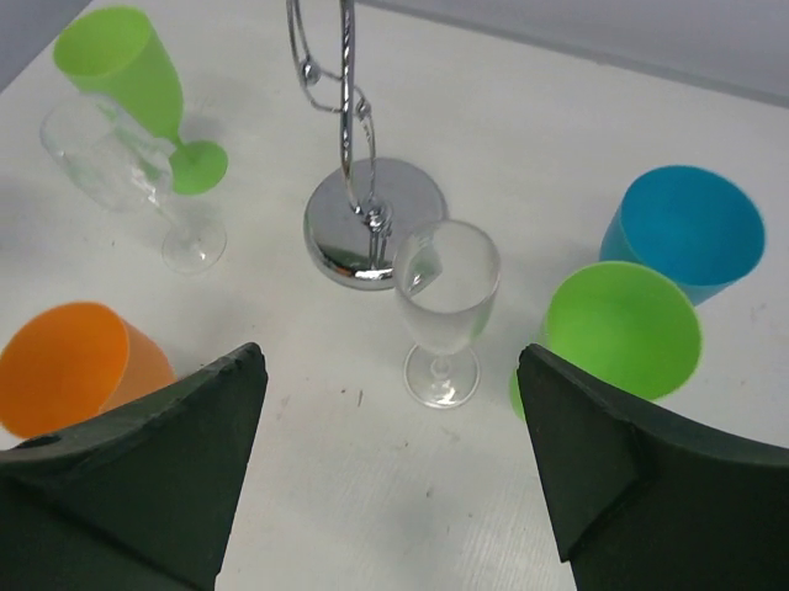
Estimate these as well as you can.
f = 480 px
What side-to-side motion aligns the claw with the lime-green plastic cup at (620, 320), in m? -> 0.144 meters to the right
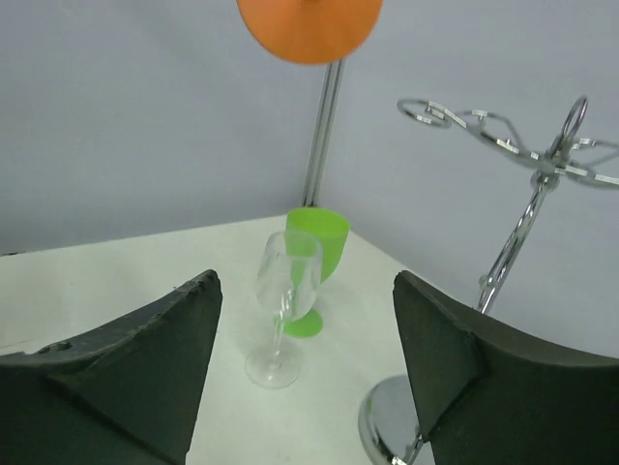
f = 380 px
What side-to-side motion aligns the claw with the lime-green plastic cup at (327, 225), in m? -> 0.024 meters to the right
